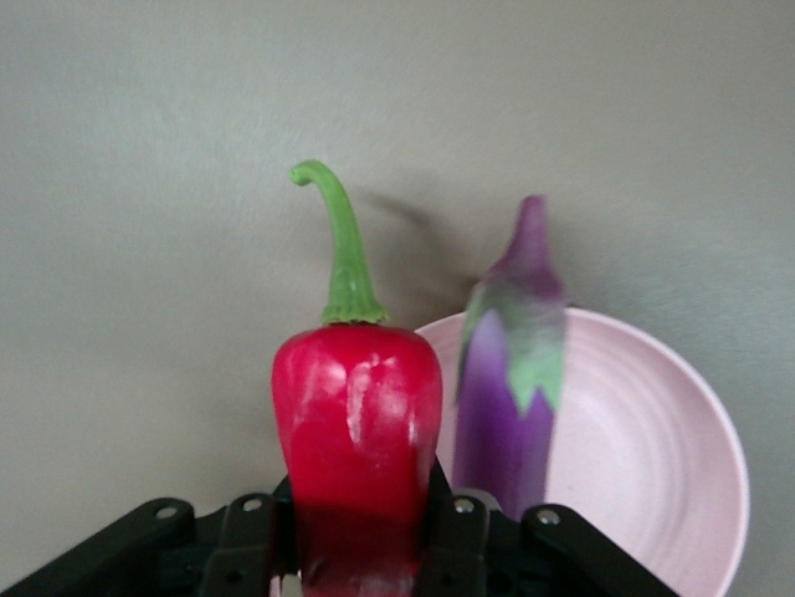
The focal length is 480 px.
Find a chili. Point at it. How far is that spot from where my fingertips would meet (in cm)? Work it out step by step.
Where the fingertips would meet: pixel (371, 486), depth ≈ 16.4 cm
Chili: pixel (357, 460), depth ≈ 11.1 cm
Forward = object depth − fingertip depth = 11.1 − 16.4 = -5.3 cm
Right of the fingertips ≈ 0.0 cm
Down from the fingertips ≈ -2.6 cm
Total distance = √(forward² + right² + down²) = √((-5.3)² + 0.0² + (-2.6)²) = 5.9 cm
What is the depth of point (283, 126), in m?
0.203
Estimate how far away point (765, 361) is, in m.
0.221
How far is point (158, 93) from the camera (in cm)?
19.9
